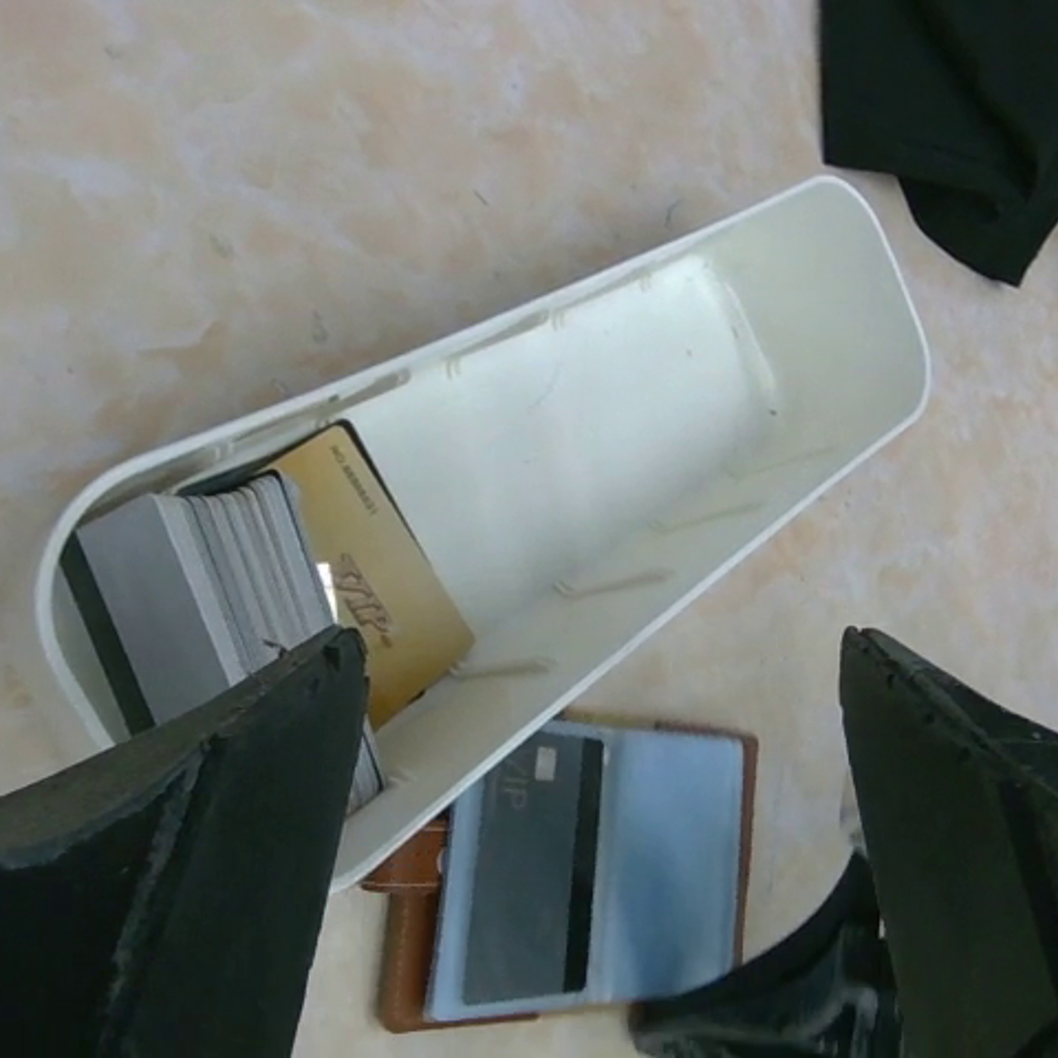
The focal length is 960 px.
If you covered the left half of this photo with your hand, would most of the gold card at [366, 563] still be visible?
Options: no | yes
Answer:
no
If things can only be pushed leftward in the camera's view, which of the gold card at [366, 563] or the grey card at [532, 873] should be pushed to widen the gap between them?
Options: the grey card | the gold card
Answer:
the gold card
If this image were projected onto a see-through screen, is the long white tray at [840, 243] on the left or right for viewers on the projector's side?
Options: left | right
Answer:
right
